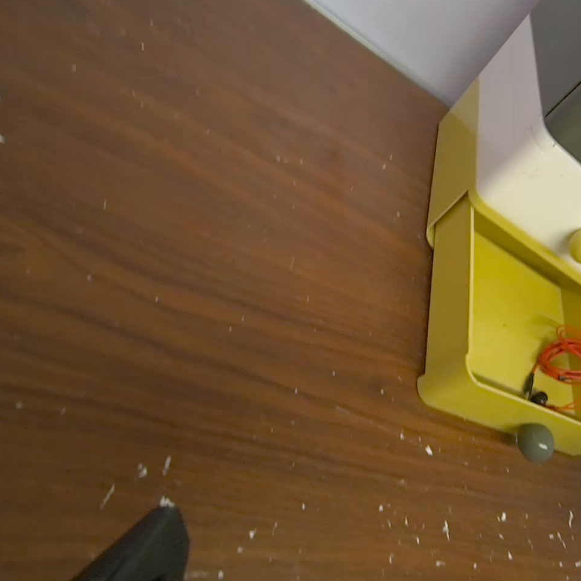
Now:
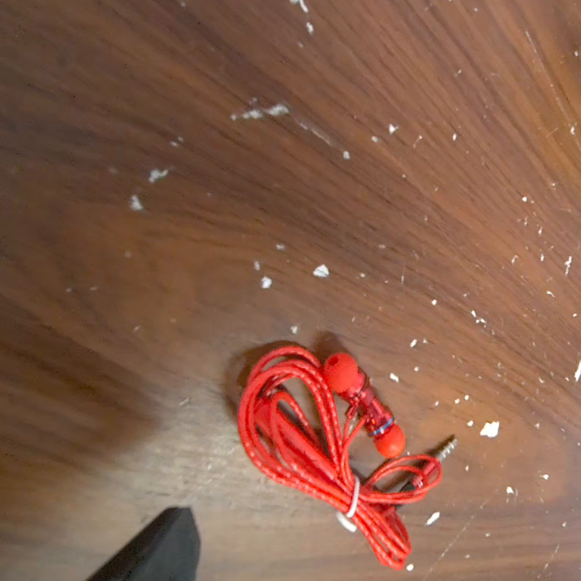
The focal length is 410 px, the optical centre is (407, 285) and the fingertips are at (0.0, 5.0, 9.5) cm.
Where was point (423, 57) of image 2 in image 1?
[261, 475]
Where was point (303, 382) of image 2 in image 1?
out of view
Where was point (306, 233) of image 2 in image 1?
out of view
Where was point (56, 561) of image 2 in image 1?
out of view
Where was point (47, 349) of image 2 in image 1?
out of view
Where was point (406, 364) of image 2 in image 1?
out of view
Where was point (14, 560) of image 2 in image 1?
out of view
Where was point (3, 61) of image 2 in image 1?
out of view
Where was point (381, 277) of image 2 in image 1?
out of view
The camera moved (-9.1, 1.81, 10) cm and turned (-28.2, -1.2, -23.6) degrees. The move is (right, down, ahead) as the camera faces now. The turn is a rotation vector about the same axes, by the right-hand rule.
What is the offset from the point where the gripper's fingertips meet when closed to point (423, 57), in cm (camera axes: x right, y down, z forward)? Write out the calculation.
Match in image 1: (261, 475)
Lens distortion: small
Corrected for the turn = (261, 475) rotated by (28.2, 1.2, 23.6) degrees = (259, 200)
Parallax in x = 259 − 423 = -164 px
Pixels from centre = 259 − 407 = -148 px
Depth = (focal length × move right − pixels from centre × move ahead) / parallax = (410 × (-9.1) − (-148) × 10) / (-164) = (-3731 − (-1480)) / (-164) = -2251 / (-164) = 13.7 cm
Right of the camera ≈ 0.5 cm
Down from the camera ≈ -7.1 cm
From the fingertips = (right, down, depth) − fingertips = (0.5, -7.1, 13.7) − (0.0, 5.0, 9.5) = (0.5, -12.1, 4.2) cm
Between the fingers? no
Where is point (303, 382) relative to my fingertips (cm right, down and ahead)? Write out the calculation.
Match in image 1: out of view, so can't triangulate
Depth ≈ 13.7 cm
Right of the camera ≈ -3.5 cm
Down from the camera ≈ 3.0 cm
From the fingertips = (right, down, depth) − fingertips = (-3.5, 3.0, 13.7) − (0.0, 5.0, 9.5) = (-3.5, -2.0, 4.2) cm
Between the fingers? no
